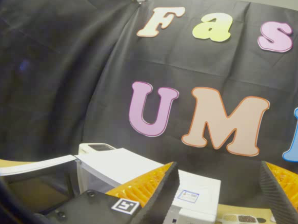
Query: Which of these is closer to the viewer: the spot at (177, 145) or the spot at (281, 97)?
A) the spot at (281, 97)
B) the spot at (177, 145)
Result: A
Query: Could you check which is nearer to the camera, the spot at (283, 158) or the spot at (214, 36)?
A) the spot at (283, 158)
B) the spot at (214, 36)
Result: A
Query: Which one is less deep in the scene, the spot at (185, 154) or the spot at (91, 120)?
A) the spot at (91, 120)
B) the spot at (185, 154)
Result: B
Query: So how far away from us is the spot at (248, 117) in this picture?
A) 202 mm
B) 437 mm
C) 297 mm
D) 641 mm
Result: D
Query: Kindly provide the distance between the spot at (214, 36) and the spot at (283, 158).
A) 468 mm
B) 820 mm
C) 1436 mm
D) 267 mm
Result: B
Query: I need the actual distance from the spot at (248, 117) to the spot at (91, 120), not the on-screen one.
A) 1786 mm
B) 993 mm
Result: B
